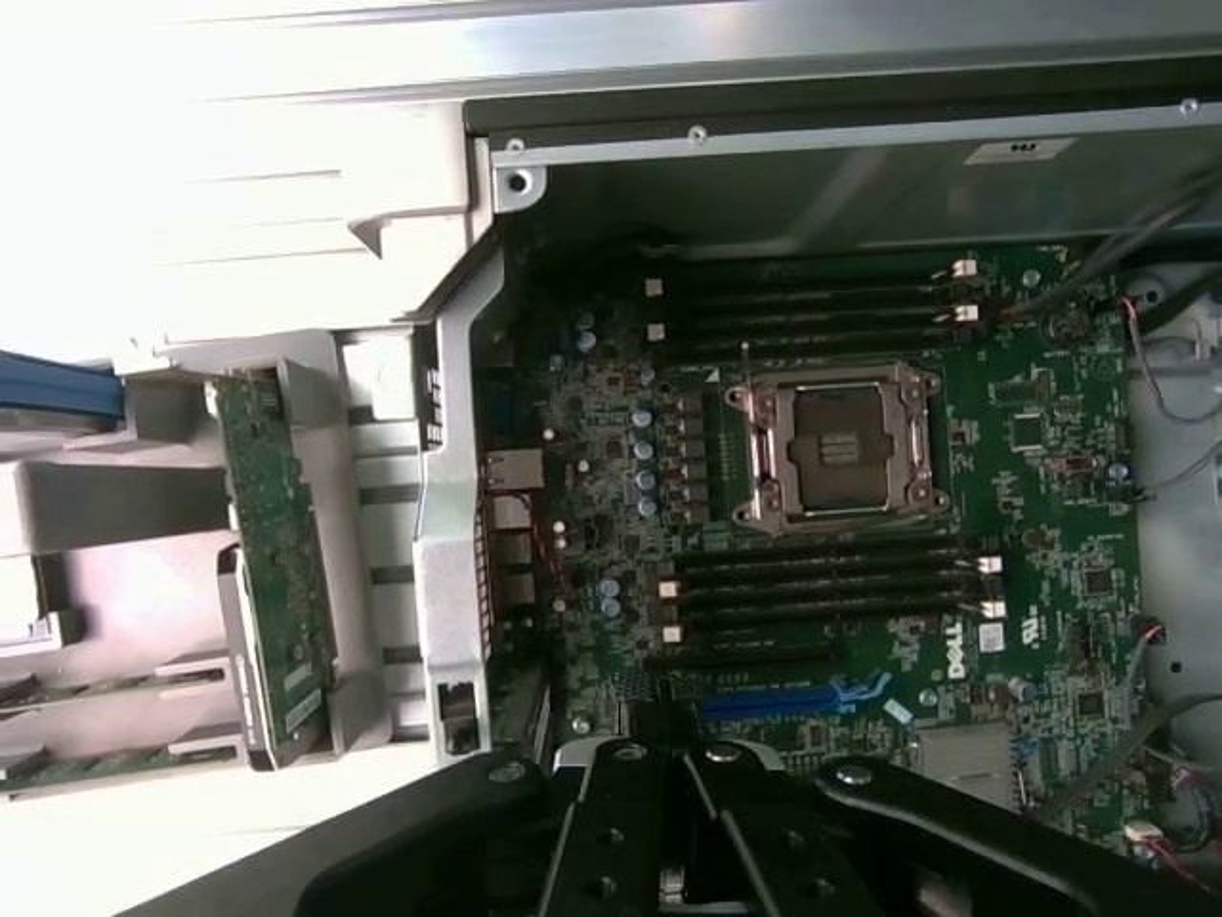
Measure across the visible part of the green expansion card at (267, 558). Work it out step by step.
Actual size ~ 15.7 cm
Edges: (237, 376), (300, 752)
Size in pixels = sqrt((300 - 237)**2 + (752 - 376)**2) = 381 px
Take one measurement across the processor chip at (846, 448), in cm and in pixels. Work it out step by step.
Actual size ~ 8.3 cm
Edges: (752, 456), (927, 442)
Size in pixels = sqrt((927 - 752)**2 + (456 - 442)**2) = 176 px
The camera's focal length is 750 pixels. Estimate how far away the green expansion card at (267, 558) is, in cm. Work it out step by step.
Depth = focal length * actual size / size in pixels = 750 * 15.7 / 381 = 30.9 cm
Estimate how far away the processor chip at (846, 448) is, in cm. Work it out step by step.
Depth = focal length * actual size / size in pixels = 750 * 8.3 / 176 = 35.4 cm
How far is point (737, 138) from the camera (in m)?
0.206
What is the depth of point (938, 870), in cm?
8.8
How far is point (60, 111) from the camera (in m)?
0.370
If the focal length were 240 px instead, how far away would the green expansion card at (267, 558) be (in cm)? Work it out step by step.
Depth = focal length * actual size / size in pixels = 240 * 15.7 / 381 = 9.9 cm
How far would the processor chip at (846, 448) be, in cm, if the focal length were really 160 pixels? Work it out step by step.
Depth = focal length * actual size / size in pixels = 160 * 8.3 / 176 = 7.5 cm
